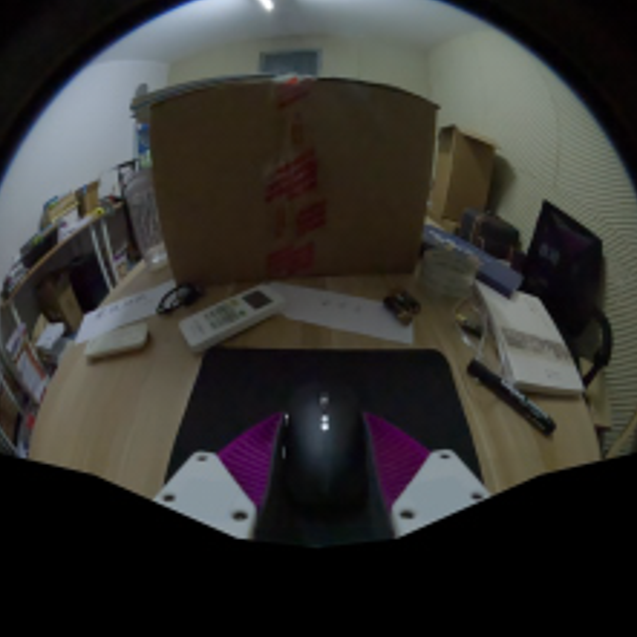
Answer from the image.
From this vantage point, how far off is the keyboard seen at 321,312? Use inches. Approx. 12.8 inches.
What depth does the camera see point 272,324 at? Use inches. Approx. 12.0 inches.
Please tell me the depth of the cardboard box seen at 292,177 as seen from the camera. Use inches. Approx. 11.3 inches.
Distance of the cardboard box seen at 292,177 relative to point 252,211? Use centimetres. Approx. 7.1 centimetres.
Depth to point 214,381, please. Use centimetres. Approx. 22.3 centimetres.
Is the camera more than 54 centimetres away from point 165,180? No.
